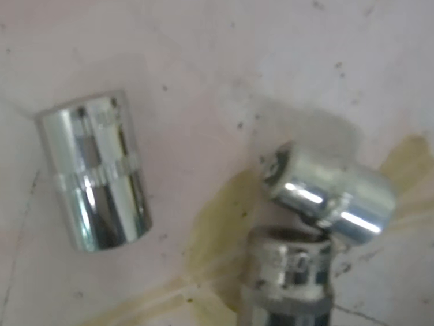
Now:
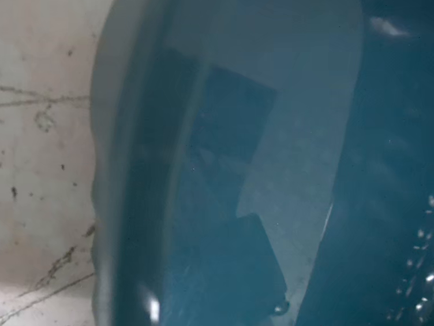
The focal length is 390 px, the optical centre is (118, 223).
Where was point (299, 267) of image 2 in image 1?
out of view
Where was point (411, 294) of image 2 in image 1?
out of view
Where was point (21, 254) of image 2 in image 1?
out of view
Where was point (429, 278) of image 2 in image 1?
out of view
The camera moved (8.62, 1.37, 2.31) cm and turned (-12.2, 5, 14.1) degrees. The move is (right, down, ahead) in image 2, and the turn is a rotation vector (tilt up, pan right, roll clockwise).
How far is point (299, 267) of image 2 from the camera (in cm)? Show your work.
Match in image 1: out of view, so can't triangulate
Depth ~ 13.5 cm
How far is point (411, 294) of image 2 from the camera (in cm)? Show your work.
Match in image 1: out of view, so can't triangulate
Depth ~ 15.4 cm
